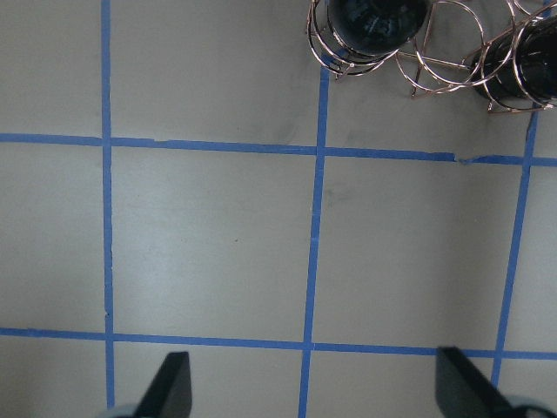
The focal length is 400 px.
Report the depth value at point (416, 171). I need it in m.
0.461 m
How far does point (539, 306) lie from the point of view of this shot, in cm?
48.6 cm
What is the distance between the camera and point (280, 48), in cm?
43.9 cm
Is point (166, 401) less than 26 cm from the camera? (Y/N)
Y
